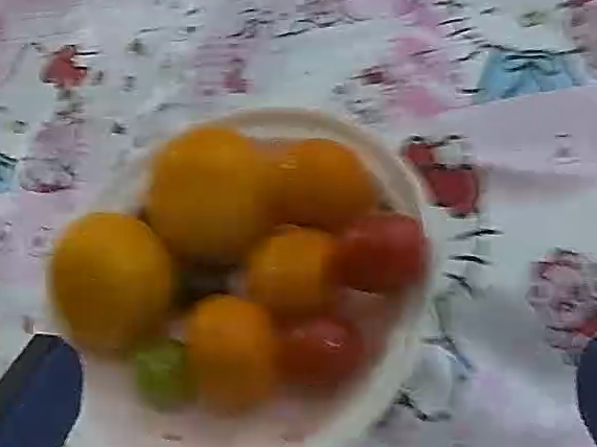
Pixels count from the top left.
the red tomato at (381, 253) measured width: 0.03 m.
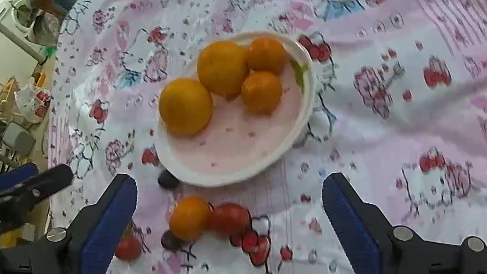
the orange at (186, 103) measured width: 0.06 m.
